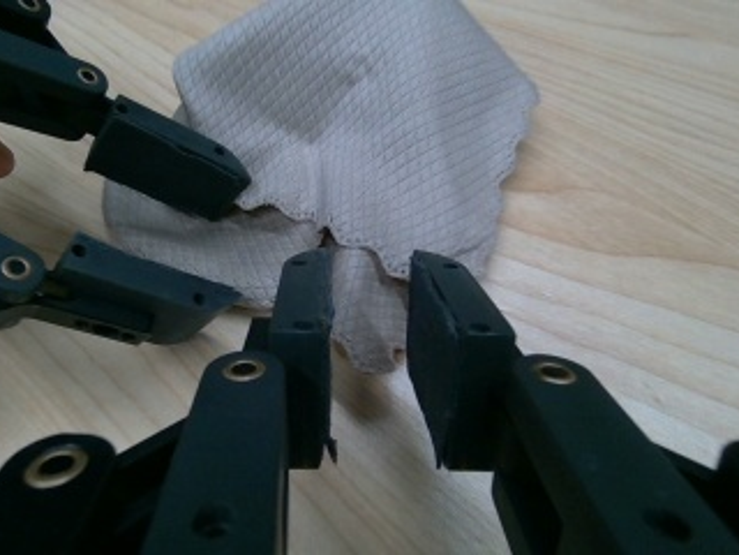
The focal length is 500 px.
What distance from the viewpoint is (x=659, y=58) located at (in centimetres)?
19.6

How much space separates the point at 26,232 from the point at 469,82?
0.15 meters

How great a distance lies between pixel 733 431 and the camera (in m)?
0.12

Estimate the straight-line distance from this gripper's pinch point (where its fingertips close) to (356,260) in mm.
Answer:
12

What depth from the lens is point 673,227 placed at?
0.499ft

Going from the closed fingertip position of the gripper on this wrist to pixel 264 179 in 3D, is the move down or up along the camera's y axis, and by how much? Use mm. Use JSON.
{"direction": "up", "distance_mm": 35}

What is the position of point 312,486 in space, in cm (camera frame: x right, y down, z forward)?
(-1.3, 4.7, 11.3)

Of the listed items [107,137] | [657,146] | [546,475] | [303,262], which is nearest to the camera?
[546,475]

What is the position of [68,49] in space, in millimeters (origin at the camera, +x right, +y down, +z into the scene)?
(-133, -101, 210)

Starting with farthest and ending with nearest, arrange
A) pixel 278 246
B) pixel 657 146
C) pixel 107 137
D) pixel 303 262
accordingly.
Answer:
pixel 657 146 → pixel 278 246 → pixel 107 137 → pixel 303 262

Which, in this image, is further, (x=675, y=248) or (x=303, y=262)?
(x=675, y=248)

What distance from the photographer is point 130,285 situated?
10.2 centimetres

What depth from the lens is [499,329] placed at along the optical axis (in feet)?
0.24

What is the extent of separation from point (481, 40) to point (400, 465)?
12.8 cm

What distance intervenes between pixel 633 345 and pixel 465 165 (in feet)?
0.21

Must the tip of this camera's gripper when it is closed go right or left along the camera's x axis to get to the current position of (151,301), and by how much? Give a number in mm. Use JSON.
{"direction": "left", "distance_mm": 48}

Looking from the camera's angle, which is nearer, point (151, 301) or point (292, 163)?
point (151, 301)

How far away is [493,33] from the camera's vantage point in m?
0.21

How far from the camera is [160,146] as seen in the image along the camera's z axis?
12.7 centimetres

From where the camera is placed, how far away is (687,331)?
0.13 m

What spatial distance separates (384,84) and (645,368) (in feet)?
0.33

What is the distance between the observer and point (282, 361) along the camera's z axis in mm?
71

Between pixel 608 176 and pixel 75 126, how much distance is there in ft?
0.51

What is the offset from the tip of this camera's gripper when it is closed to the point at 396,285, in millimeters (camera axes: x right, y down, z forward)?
(6, -5, 8)

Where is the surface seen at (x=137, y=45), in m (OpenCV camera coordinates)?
(-0.101, -0.101, 0.210)

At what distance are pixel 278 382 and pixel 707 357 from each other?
115 mm

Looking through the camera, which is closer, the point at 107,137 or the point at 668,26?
the point at 107,137
